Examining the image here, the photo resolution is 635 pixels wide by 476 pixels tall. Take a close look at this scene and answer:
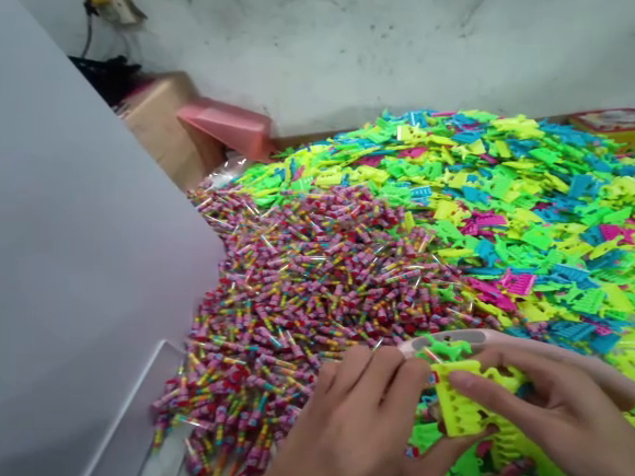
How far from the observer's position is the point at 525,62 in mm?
908

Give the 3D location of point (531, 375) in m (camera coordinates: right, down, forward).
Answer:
(0.132, 0.113, 0.189)

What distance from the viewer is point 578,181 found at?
1.984ft

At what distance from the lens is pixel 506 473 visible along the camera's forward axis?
0.208 m

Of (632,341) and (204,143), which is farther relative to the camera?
(204,143)

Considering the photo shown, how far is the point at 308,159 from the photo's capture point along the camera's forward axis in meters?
0.831

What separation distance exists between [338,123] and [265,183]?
424mm

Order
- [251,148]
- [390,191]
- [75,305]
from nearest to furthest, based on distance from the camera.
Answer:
[75,305], [390,191], [251,148]

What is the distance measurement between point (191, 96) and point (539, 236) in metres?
0.990

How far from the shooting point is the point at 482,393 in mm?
183

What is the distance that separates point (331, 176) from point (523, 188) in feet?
1.237

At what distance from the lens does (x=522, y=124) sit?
26.95 inches

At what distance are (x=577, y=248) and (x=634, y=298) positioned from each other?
136 mm

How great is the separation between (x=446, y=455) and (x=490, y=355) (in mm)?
82

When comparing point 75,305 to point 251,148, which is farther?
point 251,148

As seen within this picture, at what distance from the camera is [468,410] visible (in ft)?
0.627

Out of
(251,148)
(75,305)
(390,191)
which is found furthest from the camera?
(251,148)

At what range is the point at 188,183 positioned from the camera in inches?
35.81

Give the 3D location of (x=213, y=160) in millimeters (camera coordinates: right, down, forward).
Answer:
(-289, -288, 1075)

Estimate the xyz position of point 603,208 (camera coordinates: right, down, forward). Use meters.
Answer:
(0.523, -0.072, 0.578)

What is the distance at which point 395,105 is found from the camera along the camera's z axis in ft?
3.386

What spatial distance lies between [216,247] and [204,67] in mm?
711
